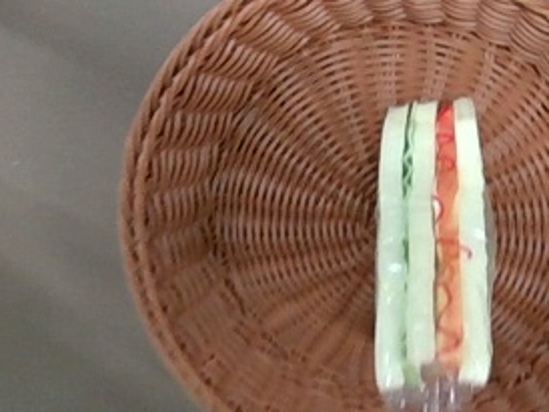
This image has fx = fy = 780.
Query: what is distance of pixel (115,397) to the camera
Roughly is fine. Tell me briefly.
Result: About 51 centimetres from the camera.
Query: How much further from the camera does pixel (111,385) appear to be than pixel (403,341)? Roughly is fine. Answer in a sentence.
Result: Pixel (111,385) sits 17 centimetres further back.
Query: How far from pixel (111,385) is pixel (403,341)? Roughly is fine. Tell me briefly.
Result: ~24 centimetres
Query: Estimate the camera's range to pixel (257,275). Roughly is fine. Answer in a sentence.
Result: I'd estimate 46 centimetres.
